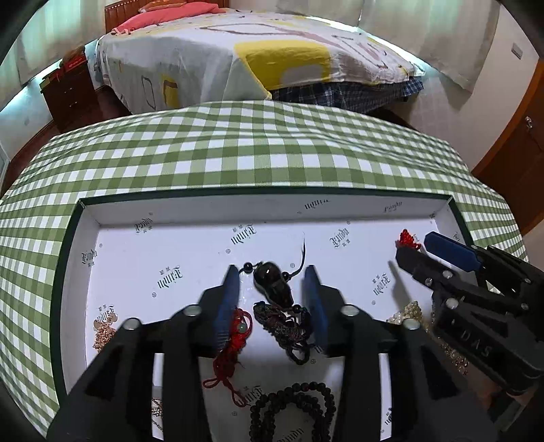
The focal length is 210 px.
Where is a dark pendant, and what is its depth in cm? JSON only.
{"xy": [274, 284], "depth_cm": 11.9}
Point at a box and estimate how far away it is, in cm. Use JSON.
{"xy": [190, 218], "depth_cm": 13.9}
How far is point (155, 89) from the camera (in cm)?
41.4
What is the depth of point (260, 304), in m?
0.118
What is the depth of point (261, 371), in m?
0.100
